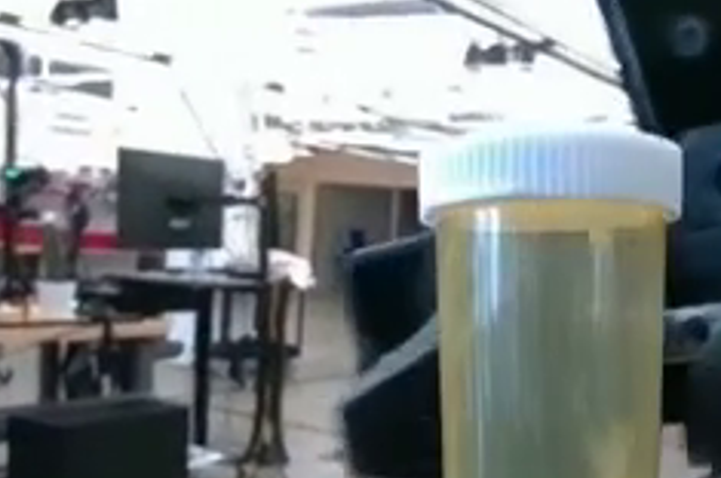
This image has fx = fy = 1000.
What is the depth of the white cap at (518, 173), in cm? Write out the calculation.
Physical span ~ 2.5 cm
Opposite edges: (421, 175), (682, 172)
Apparent span = sqrt((682 - 421)**2 + (175 - 172)**2) = 261 px
Distance = focal length * physical span / apparent span = 1000 * 2.5 / 261 = 9.6 cm
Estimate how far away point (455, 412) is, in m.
0.10
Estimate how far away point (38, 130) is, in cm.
486.3
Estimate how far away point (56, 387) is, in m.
3.90
